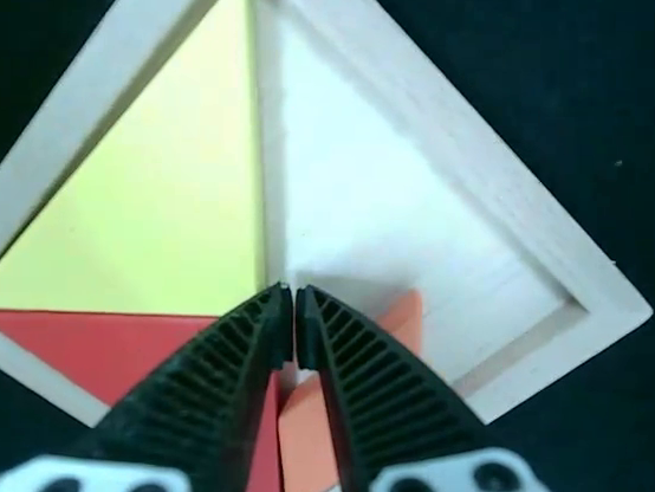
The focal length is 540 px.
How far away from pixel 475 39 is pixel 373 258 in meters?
0.056

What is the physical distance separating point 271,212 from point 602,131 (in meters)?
0.078

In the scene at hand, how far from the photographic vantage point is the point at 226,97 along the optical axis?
114 millimetres

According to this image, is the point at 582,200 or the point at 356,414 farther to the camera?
the point at 582,200

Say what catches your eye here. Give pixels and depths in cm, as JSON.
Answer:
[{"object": "tray", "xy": [462, 167], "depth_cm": 12.2}]

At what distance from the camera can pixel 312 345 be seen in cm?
11.9

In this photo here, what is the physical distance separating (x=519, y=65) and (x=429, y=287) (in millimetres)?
58

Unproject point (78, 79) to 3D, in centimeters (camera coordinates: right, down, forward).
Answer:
(-5.3, -3.5, 11.4)

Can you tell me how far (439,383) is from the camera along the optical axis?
0.319 feet

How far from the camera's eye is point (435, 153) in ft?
0.401

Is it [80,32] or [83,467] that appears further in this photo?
[80,32]

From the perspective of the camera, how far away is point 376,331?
11.1cm

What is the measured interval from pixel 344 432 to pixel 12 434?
12.7cm

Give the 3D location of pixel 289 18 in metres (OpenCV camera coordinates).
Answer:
(-0.008, -0.048, 0.111)

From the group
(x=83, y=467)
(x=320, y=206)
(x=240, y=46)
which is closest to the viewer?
(x=83, y=467)

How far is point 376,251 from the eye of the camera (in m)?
0.136

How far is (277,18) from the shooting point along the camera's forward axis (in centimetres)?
11.1

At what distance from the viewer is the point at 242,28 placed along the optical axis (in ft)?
0.353
